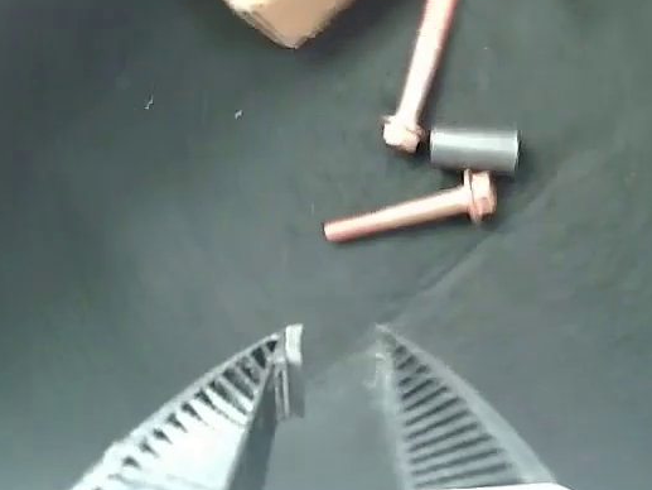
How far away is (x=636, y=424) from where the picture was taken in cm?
21.3

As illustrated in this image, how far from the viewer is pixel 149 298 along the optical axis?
0.291 m

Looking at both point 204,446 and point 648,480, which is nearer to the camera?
point 204,446

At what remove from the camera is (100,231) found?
29.8 centimetres

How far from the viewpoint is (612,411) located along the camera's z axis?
0.709ft

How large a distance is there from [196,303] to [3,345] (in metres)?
0.126

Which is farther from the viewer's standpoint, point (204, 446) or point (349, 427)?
point (349, 427)

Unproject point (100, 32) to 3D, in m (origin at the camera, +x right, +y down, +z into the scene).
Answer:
(-0.109, -0.103, 0.283)

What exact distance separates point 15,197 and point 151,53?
0.109 meters

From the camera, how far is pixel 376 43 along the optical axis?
0.780 feet

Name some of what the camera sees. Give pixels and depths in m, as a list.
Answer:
- sleeve (472, 149): 0.208 m

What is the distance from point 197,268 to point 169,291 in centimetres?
2.0

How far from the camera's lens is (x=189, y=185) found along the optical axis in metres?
0.276

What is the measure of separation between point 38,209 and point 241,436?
0.853 feet

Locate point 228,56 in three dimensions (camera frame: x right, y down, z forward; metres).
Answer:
(-0.044, -0.086, 0.263)

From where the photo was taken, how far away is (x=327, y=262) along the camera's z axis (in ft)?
0.830

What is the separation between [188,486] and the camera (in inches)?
3.19
